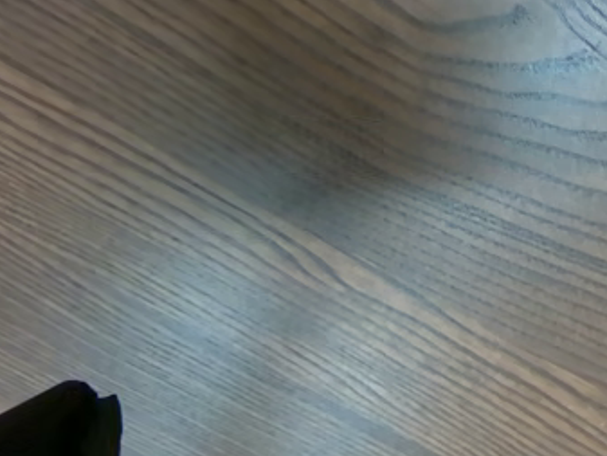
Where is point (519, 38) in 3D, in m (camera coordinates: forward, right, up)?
(0.208, 0.081, 0.071)

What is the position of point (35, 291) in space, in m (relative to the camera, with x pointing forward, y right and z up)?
(0.287, -0.121, -0.029)

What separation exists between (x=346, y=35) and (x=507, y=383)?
0.17 metres

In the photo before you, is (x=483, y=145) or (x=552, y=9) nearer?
(x=552, y=9)

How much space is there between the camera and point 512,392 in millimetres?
266

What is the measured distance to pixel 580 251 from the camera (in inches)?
9.25

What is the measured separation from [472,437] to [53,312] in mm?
207

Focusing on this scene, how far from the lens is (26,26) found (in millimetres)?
240

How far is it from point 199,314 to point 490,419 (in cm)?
14.7

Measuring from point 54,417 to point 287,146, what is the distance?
16.2 cm

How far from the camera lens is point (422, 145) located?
0.754ft

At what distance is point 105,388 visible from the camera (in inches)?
11.92

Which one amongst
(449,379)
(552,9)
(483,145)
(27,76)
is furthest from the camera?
(449,379)

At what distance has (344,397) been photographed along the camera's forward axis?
28.3 cm

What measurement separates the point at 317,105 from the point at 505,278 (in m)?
0.11

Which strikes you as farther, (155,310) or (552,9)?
(155,310)

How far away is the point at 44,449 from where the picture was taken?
0.09m

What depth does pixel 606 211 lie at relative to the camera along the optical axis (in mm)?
227

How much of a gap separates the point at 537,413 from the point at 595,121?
142 millimetres

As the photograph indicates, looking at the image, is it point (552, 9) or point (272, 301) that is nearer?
point (552, 9)

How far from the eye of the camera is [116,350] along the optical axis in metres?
0.29

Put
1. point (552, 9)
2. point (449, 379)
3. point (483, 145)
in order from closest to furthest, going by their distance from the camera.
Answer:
point (552, 9) < point (483, 145) < point (449, 379)

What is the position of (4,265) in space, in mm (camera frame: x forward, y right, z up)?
(284, -133, -17)
